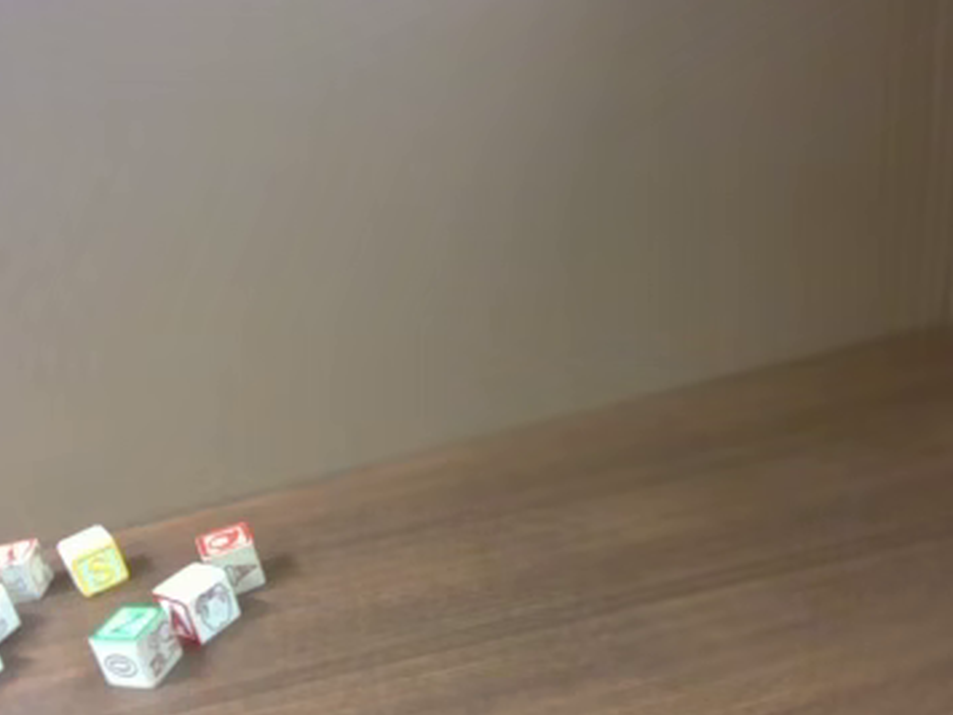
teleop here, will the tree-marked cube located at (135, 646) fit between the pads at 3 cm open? No
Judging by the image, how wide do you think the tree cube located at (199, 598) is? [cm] 3.4 cm
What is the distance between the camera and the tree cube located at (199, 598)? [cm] 45.9 cm
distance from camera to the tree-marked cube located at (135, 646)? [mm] 429 mm
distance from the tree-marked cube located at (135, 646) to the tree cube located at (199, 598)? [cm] 4.3 cm
